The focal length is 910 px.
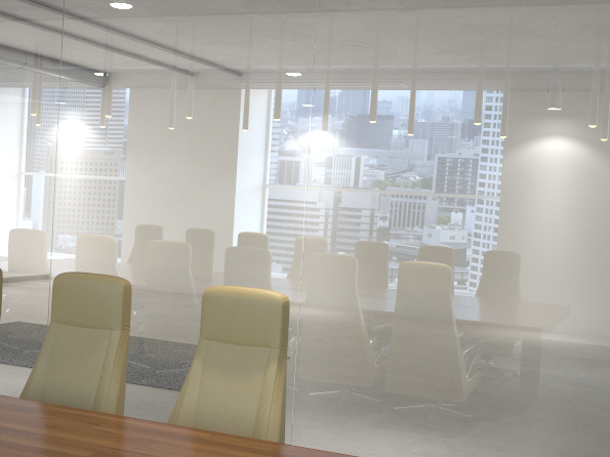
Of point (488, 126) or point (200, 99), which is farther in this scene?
point (200, 99)

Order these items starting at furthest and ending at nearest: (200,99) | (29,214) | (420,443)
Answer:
(29,214), (200,99), (420,443)

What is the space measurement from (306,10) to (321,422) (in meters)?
2.68

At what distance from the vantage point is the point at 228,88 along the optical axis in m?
6.13

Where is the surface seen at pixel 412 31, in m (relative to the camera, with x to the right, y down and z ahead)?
(0.67, -1.22, 5.65)

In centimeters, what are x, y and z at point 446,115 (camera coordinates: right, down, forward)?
(86, -69, 557)

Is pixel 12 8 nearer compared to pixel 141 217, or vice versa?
pixel 141 217

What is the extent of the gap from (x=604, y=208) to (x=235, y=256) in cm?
238

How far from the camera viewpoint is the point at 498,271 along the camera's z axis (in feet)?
17.9

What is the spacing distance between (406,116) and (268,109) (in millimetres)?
949

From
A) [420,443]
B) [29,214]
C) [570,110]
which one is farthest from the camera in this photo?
[29,214]

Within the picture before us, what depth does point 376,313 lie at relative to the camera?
18.8ft

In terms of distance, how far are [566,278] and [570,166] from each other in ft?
2.13

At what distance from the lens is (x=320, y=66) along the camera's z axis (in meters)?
5.88

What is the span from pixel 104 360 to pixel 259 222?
1934mm

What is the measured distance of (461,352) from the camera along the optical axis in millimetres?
5536

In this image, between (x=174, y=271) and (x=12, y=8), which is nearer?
(x=174, y=271)

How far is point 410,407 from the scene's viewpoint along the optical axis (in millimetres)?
5659

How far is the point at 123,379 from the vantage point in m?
4.35

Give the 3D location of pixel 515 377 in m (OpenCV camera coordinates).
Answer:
(1.25, 0.89, 5.42)

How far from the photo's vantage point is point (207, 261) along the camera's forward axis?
619 cm

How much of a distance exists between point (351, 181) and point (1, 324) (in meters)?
2.99

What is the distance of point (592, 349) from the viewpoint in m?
5.25
